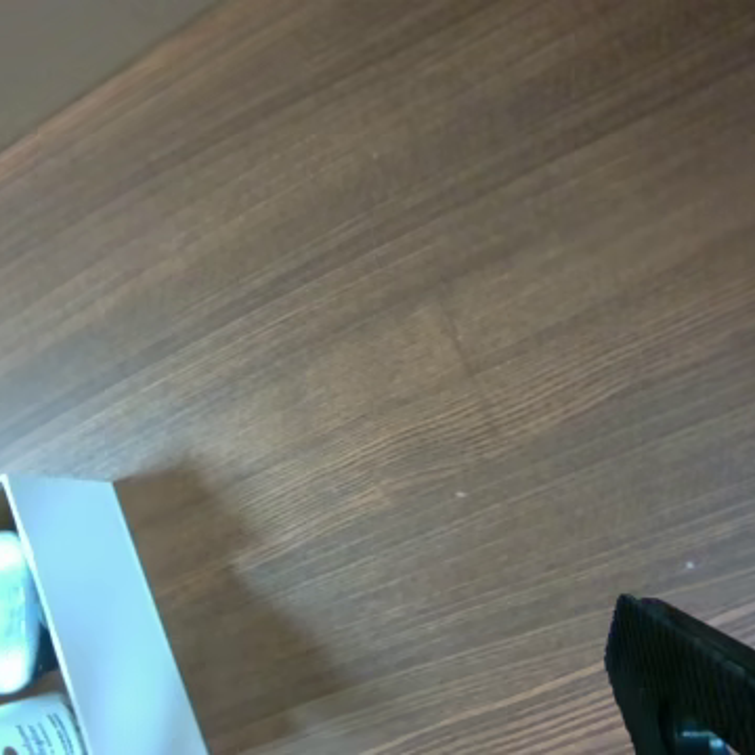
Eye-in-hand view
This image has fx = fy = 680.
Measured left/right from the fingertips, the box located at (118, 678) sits 99 mm left.
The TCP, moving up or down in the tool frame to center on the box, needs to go 228 mm down.
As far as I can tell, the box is 363 mm from the camera.
